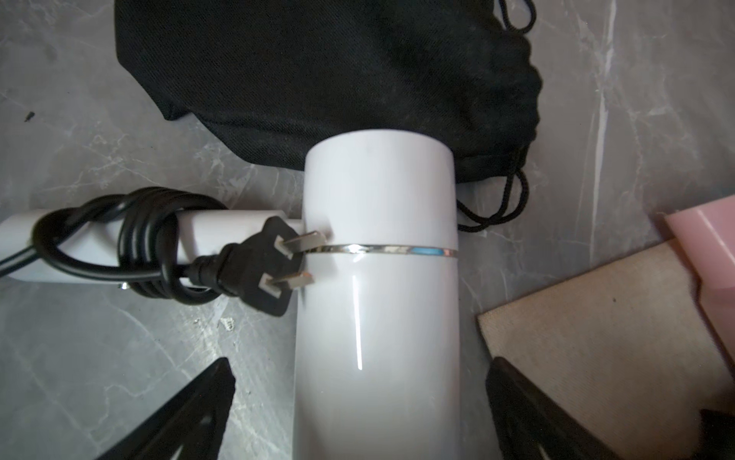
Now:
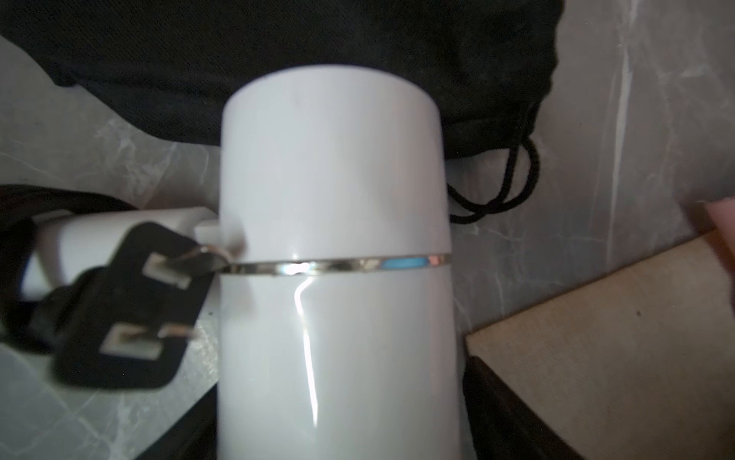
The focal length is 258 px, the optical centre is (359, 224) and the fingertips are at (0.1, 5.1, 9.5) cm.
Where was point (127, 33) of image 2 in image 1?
[236, 89]
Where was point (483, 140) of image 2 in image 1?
[487, 169]
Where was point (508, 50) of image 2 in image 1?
[505, 110]
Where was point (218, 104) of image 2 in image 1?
[295, 140]
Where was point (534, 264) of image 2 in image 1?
[531, 261]
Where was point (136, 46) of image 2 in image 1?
[243, 98]
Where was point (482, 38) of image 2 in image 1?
[486, 102]
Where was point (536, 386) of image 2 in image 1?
[533, 353]
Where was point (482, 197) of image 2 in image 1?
[487, 211]
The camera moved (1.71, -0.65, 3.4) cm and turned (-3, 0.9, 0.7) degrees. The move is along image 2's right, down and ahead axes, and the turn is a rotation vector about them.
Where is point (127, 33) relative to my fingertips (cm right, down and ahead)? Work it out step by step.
Match in image 1: (236, 89)
Lens distortion: small
Without the rotation = (236, 89) rotated by (3, -0.9, -0.7) degrees = (225, 72)
Shift in x = 225 - 127 = 98 px
Pixels from centre = 225 - 359 = -134 px
Depth = (focal length * move right - pixels from centre * move ahead) / shift = (258 * 1.71 - (-134) * 3.4) / 98 = (441.18 - (-455.6)) / 98 = 896.78 / 98 = 9.2 cm
Right of the camera: about -8.3 cm
Down from the camera: about -6.3 cm
From the fingertips = (right, down, depth) - fingertips = (-8.3, -6.3, 9.2) - (0.1, 5.1, 9.5) = (-8.4, -11.4, -0.3) cm
Would closing now pinch that exact spot? no
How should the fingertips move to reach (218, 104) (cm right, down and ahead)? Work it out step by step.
Match in image 1: (295, 140)
Lens distortion: small
Without the rotation = (295, 140) rotated by (3, -0.9, -0.7) degrees = (288, 125)
Shift in x = 288 - 218 = 70 px
Pixels from centre = 288 - 359 = -71 px
Depth = (focal length * move right - pixels from centre * move ahead) / shift = (258 * 1.71 - (-71) * 3.4) / 70 = (441.18 - (-241.4)) / 70 = 682.58 / 70 = 9.8 cm
Right of the camera: about -5.3 cm
Down from the camera: about -4.2 cm
From the fingertips = (right, down, depth) - fingertips = (-5.3, -4.2, 9.8) - (0.1, 5.1, 9.5) = (-5.4, -9.3, 0.3) cm
Would closing now pinch that exact spot? no
